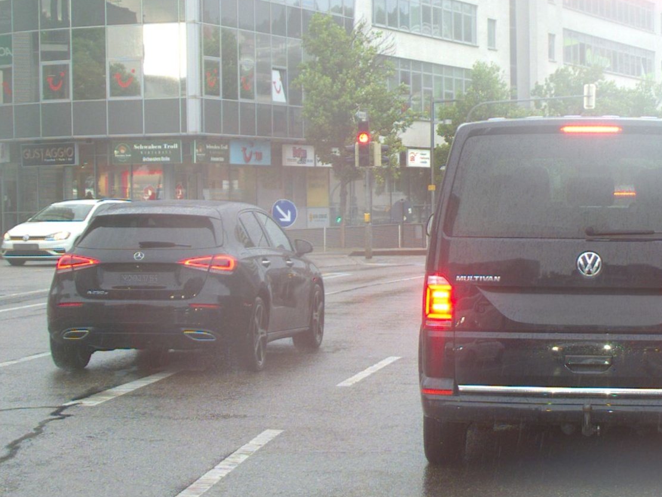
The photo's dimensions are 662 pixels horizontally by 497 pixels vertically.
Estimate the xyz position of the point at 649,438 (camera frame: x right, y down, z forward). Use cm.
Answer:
(164, 97, 1053)

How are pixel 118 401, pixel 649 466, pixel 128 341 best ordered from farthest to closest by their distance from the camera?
pixel 128 341 → pixel 118 401 → pixel 649 466

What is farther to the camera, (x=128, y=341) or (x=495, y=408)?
(x=128, y=341)

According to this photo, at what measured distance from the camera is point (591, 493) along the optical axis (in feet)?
34.5

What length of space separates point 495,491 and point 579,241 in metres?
1.37

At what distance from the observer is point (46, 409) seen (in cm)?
1460

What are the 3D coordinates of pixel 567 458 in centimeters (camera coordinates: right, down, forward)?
(123, 108, 1062)

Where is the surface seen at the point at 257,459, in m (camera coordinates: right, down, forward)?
(-0.42, 1.21, 11.80)

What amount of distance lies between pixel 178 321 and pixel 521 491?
634cm

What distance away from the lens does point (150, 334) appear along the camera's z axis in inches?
655

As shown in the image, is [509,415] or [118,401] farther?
[118,401]

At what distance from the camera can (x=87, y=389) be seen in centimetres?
1622

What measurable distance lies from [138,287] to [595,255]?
6734 millimetres

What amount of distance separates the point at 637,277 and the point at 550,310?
60 centimetres

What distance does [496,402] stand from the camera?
10618mm

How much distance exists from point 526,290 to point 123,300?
667 cm

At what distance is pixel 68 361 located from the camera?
16608mm

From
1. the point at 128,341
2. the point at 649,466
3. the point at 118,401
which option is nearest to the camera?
the point at 649,466

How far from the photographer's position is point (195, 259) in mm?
16631

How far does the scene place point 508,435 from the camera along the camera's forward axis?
1065 centimetres

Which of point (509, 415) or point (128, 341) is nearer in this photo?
point (509, 415)

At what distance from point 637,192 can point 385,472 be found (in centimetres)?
199

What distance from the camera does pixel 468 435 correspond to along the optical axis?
35.4ft
